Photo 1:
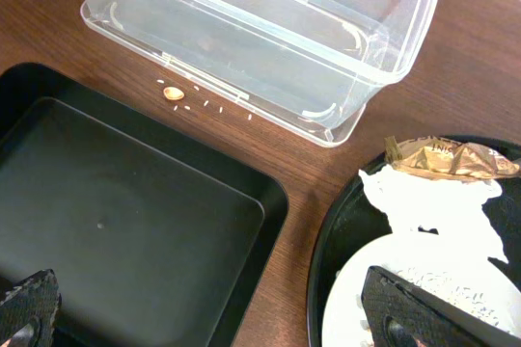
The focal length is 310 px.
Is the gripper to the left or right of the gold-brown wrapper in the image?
left
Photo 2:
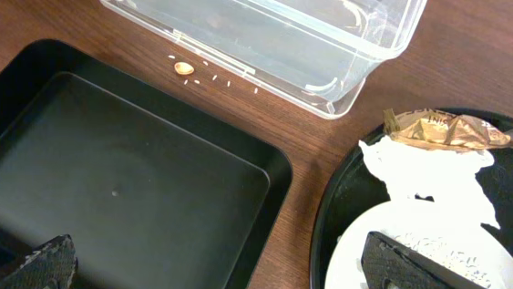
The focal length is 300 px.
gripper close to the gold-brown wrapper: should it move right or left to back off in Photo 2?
left
